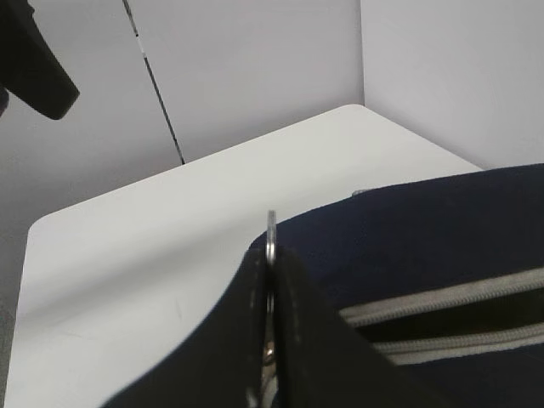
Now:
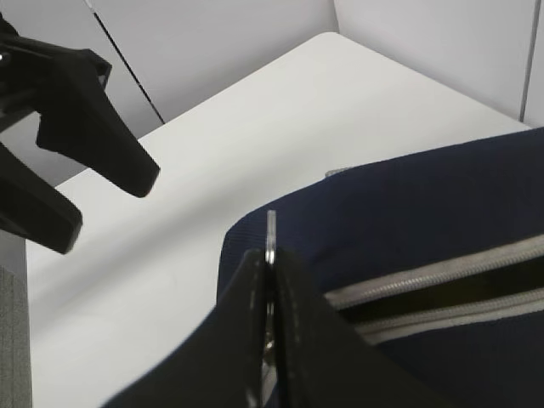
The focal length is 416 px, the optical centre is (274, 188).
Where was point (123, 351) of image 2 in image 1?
[111, 379]
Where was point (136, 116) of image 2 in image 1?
[159, 152]
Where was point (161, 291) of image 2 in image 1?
[161, 322]
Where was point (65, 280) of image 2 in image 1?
[60, 298]
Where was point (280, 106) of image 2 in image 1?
[302, 161]
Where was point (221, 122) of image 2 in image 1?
[243, 168]
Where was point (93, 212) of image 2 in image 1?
[101, 236]
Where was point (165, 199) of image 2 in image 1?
[177, 231]
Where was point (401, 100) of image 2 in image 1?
[424, 169]
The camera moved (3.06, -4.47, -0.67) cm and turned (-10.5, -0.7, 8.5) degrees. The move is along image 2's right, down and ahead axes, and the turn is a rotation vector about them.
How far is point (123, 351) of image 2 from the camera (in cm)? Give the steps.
Match in image 1: (111, 379)
Lens distortion: small
Without the rotation = (111, 379) rotated by (10.5, 0.7, -8.5) degrees = (150, 312)
Parallax in y = 312 − 351 = -39 px
Pixels from centre = 312 − 188 = 124 px
Depth = (focal length × move down − pixels from centre × move ahead) ÷ parallax = (416 × (-4.47) − 124 × (-0.67)) ÷ (-39) = (-1859.52 − (-83.08)) ÷ (-39) = -1776.44 ÷ (-39) = 45.5 cm
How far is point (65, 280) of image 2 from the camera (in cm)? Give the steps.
Match in image 1: (60, 298)
Lens distortion: small
Without the rotation = (60, 298) rotated by (10.5, 0.7, -8.5) degrees = (86, 248)
Parallax in y = 248 − 280 = -32 px
Pixels from centre = 248 − 188 = 60 px
Depth = (focal length × move down − pixels from centre × move ahead) ÷ parallax = (416 × (-4.47) − 60 × (-0.67)) ÷ (-32) = (-1859.52 − (-40.2)) ÷ (-32) = -1819.32 ÷ (-32) = 56.9 cm
